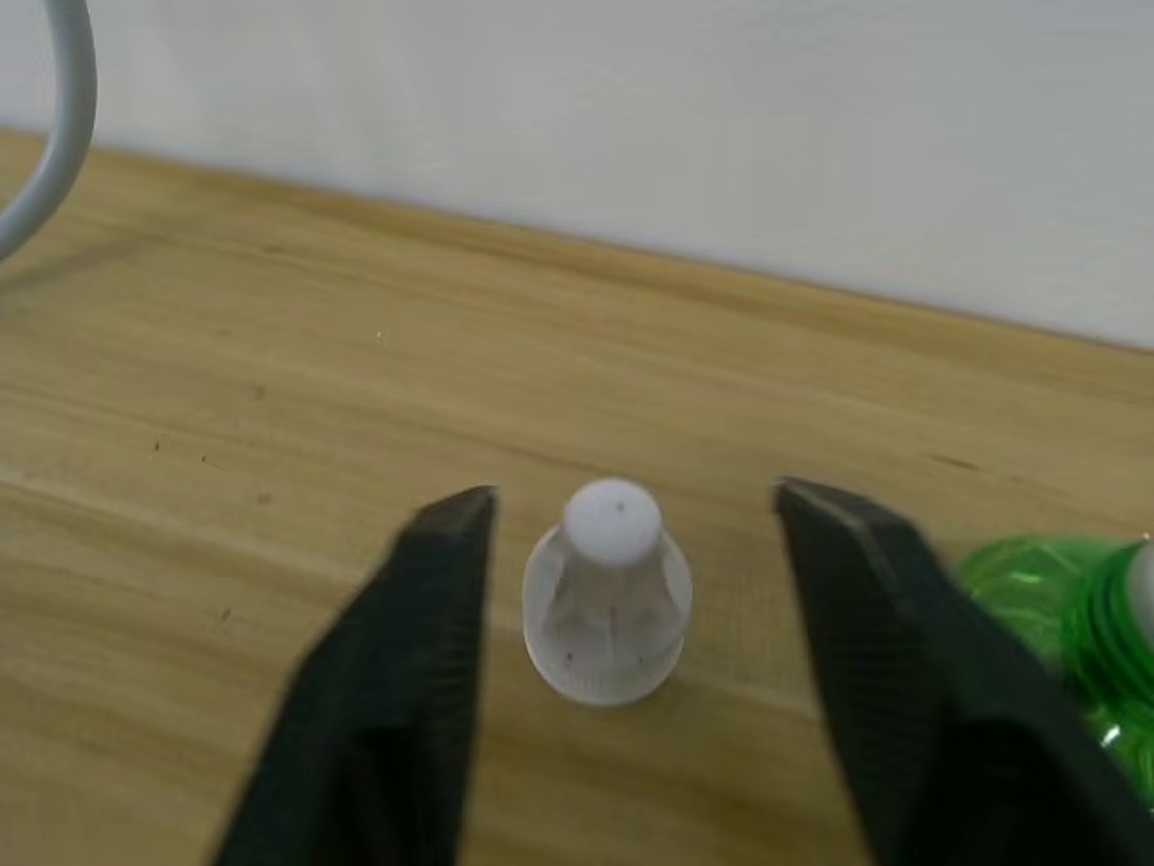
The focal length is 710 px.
- For a two-finger grasp, how wide is the white cap at (x=579, y=644)?
- 2.5cm
- Quick one: depth of the bottle at (x=1104, y=648)?
- 8.7cm
- Can you estimate how far the bottle at (x=1104, y=648) is from the white cap at (x=579, y=644)?
- 6.7cm
